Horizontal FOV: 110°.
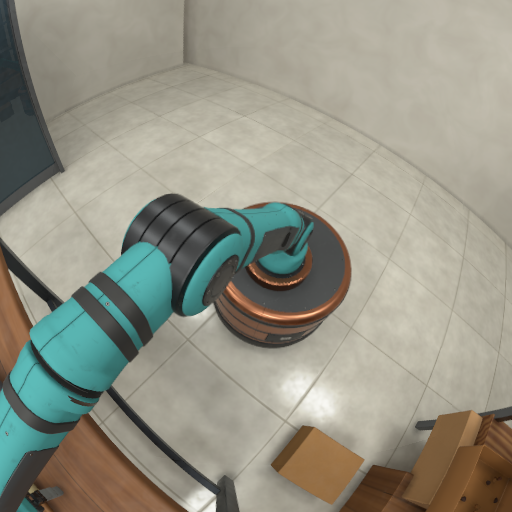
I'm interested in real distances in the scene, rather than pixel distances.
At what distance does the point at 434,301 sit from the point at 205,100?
2944 mm

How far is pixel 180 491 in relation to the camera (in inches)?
32.69

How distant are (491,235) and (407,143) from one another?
1367 mm

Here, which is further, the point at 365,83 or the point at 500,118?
the point at 365,83

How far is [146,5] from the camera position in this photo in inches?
83.27

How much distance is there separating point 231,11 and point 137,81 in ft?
5.218

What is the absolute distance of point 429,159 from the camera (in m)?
2.255

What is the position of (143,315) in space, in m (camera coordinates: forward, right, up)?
(0.223, -0.102, -0.054)

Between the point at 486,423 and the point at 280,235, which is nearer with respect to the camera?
the point at 280,235

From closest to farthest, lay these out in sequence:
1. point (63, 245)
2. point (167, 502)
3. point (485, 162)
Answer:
point (167, 502)
point (63, 245)
point (485, 162)

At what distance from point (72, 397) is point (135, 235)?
0.171 m

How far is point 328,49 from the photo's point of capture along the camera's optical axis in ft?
7.067

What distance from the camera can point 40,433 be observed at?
14.1 centimetres

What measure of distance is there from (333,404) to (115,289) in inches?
50.10

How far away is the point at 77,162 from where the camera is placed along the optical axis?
6.124ft

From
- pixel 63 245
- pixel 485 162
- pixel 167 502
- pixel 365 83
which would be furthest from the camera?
pixel 365 83

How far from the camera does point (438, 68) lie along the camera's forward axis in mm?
1590

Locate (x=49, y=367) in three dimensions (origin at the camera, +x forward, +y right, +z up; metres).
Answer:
(0.161, -0.171, -0.092)

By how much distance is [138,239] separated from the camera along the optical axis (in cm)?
25.7

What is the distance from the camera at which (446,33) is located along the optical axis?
51.22 inches

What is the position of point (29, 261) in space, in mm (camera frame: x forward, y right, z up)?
(1322, -1504, -37)

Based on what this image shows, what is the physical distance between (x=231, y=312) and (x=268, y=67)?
309.7 cm
